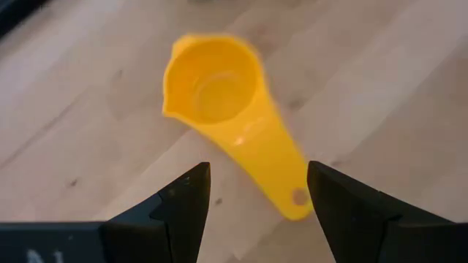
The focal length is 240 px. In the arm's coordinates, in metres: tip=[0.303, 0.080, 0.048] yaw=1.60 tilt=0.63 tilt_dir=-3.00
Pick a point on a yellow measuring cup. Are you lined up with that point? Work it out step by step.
Yellow measuring cup: at (220, 96)
Going straight down, the gripper lands at: (257, 180)
Offset right in the image ≈ -0.025 m
Offset up in the image ≈ 0.064 m
Image right, in the arm's axes = (cos(yaw), sin(yaw)) = (cos(1.60), sin(1.60)) = (-0.029, 1.000)
Image up, in the arm's axes = (-sin(yaw), cos(yaw)) = (-1.000, -0.029)
Move = offset right × image right + offset up × image up = -0.025 × (-0.029, 1.000) + 0.064 × (-1.000, -0.029) = (-0.063, -0.027) m
Target = tip + move = (0.303, 0.080) + (-0.063, -0.027) = (0.240, 0.053) m
Distance to move = √((-0.063)² + (-0.027)²) = 0.069 m
Lined up (within 0.02 m)? 0.069 ≥ 0.02, so no
